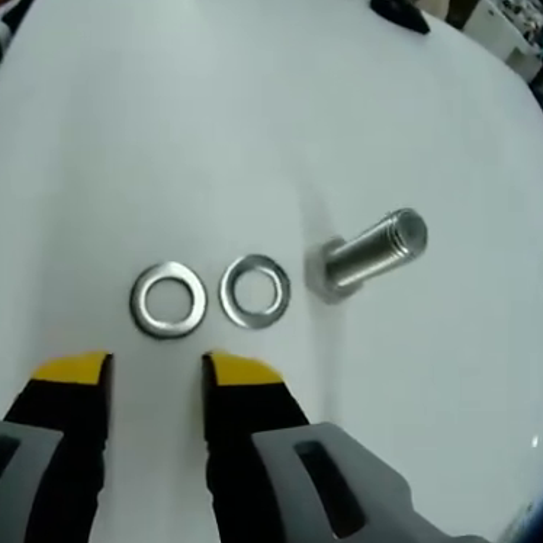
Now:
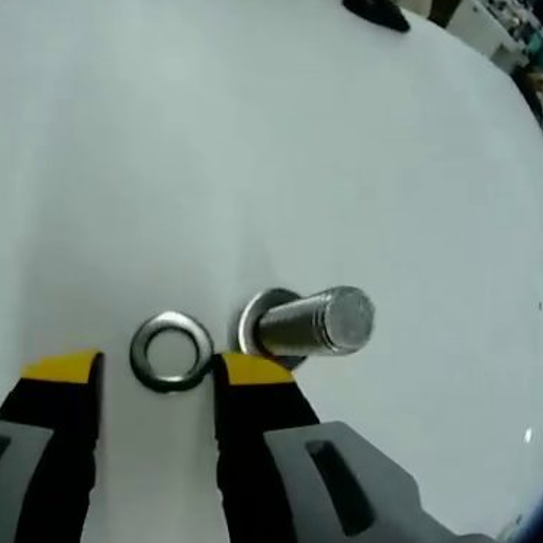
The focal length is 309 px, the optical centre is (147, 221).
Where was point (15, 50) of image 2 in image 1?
[80, 26]
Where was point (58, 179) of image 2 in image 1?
[144, 136]
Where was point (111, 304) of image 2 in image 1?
[201, 244]
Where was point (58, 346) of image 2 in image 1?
[152, 284]
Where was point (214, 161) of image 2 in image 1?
[279, 129]
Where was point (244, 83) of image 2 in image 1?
[296, 68]
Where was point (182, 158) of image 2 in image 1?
[252, 125]
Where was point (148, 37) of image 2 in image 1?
[208, 23]
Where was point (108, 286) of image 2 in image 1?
[198, 228]
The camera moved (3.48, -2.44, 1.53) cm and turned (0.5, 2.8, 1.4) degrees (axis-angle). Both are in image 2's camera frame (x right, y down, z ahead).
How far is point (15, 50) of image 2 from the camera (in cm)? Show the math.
In image 1: (80, 26)
Lens distortion: too large to triangulate
Depth by eye ≈ 20.2 cm
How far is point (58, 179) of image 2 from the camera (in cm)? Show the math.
In image 1: (144, 136)
Lens distortion: small
With the camera's turn undone = (144, 136) rotated by (-0.5, -2.8, -1.4) degrees = (127, 139)
Disparity in x = 127 - 58 = 69 px
Pixels from centre = 127 - 147 = -20 px
Depth = (focal length · move right - pixels from centre · move ahead) / disparity = (309 · 3.48 - (-20) · 1.53) / 69 = (1075.32 - (-30.6)) / 69 = 1105.92 / 69 = 16.0 cm
